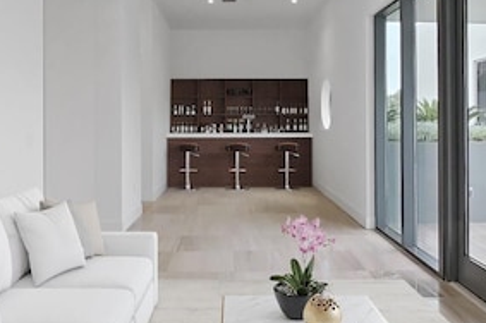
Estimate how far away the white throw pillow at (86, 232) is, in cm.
407.8
